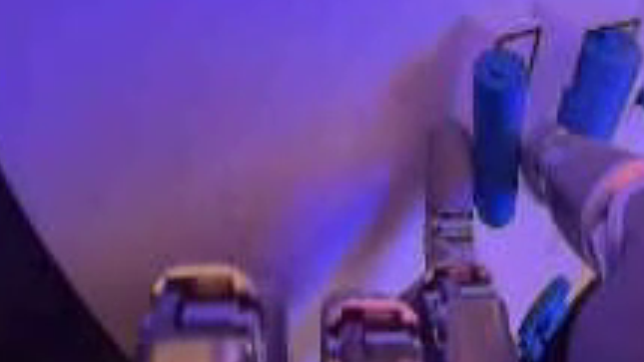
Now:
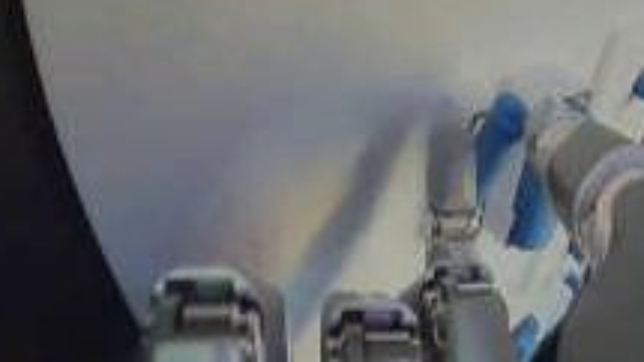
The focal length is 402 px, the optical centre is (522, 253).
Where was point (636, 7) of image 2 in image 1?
out of view
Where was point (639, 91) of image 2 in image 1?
out of view
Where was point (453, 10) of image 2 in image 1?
out of view
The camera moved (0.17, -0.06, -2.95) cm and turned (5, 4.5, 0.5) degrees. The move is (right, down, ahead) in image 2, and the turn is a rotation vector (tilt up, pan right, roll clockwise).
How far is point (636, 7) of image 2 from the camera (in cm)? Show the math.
Match in image 1: out of view, so can't triangulate
Depth by eye ≈ 22.0 cm
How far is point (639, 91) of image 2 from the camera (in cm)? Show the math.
Match in image 1: out of view, so can't triangulate
Depth by eye ≈ 26.2 cm
